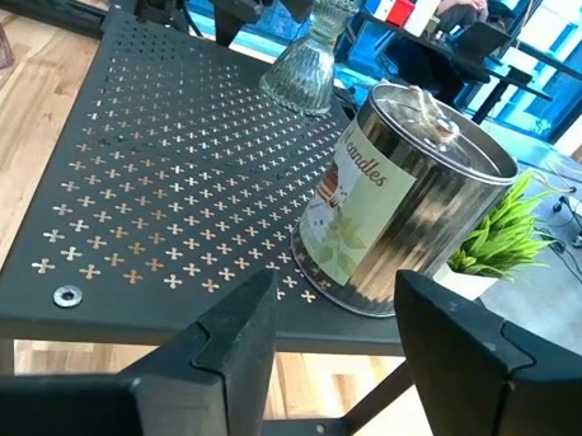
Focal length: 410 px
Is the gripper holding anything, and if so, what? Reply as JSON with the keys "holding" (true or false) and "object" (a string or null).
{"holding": false, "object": null}
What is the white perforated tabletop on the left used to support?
The perforated tabletop is black or dark grey, not white.
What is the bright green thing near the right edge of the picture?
A potted plant
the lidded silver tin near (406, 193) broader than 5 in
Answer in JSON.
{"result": false}
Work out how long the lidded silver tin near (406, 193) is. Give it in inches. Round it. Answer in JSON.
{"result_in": 5}
